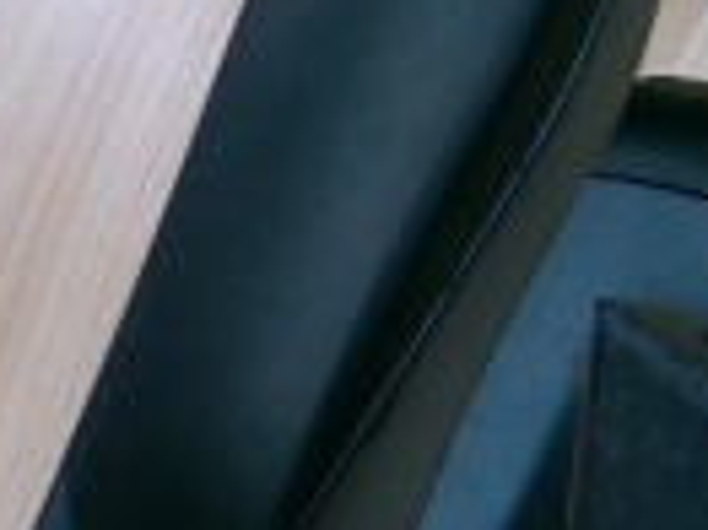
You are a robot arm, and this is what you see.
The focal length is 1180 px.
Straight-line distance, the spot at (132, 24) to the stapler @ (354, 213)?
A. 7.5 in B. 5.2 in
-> A
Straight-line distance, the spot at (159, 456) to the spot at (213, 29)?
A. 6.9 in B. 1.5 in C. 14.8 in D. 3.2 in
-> A
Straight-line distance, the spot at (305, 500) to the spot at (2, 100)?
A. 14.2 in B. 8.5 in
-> B
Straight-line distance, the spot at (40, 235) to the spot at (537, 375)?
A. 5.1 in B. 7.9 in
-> A
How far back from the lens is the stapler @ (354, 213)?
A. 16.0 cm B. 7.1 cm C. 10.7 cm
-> C
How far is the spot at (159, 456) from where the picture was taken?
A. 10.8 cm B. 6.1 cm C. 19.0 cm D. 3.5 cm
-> A
